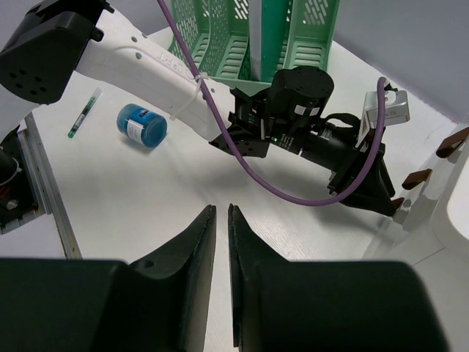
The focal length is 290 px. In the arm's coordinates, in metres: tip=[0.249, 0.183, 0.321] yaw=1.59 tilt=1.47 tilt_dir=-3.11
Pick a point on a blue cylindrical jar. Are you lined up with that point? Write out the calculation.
Blue cylindrical jar: at (142, 125)
Where the gripper would land if it went straight down: (242, 310)
Offset right in the picture ≈ -0.177 m
Offset up in the picture ≈ 0.299 m
Picture right, in the arm's axes = (cos(yaw), sin(yaw)) = (cos(1.59), sin(1.59)) = (-0.019, 1.000)
Picture up, in the arm's axes = (-sin(yaw), cos(yaw)) = (-1.000, -0.019)
Move = offset right · picture right + offset up · picture up = -0.177 · (-0.019, 1.000) + 0.299 · (-1.000, -0.019) = (-0.296, -0.183) m
Target = tip + move = (0.249, 0.183) + (-0.296, -0.183) = (-0.047, 0.000) m
Length of the move = √((-0.296)² + (-0.183)²) = 0.348 m
Lined up (within 0.02 m)? 0.348 ≥ 0.02, so no
